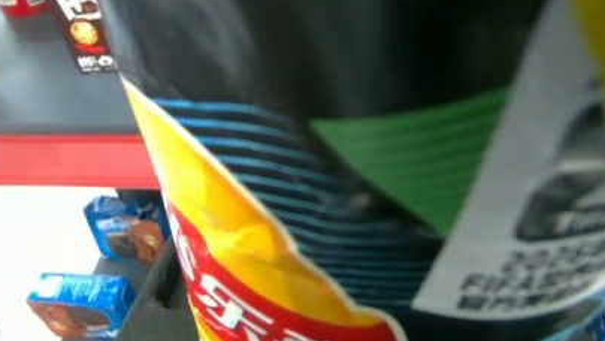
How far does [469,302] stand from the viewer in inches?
1.91

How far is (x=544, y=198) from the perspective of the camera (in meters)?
0.041

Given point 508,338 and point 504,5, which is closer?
point 504,5

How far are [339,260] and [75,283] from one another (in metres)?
0.657

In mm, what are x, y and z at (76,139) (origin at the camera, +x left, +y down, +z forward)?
(160, -22, 346)

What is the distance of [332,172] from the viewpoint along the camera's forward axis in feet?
0.132

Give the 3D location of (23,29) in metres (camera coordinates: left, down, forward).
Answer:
(0.264, -0.133, 0.463)

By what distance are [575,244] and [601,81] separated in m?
0.016

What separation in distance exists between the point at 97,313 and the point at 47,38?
33.9 cm

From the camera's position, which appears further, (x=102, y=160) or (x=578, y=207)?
(x=102, y=160)

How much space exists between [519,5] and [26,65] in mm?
464

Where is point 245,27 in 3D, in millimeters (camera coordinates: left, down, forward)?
(4, -10, 35)

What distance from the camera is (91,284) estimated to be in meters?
0.614

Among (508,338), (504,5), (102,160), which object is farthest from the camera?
(102,160)

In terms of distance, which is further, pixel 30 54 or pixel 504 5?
pixel 30 54

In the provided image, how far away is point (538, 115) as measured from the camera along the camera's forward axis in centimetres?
3.6

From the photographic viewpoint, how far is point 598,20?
3.3 cm

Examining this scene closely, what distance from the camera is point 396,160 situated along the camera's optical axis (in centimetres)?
3.9

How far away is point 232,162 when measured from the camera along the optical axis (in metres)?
0.043

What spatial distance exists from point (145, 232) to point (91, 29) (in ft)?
1.135

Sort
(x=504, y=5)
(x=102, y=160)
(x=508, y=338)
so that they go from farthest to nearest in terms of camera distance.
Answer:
(x=102, y=160) → (x=508, y=338) → (x=504, y=5)

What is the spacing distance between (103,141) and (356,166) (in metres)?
0.338

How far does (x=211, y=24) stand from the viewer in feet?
0.117
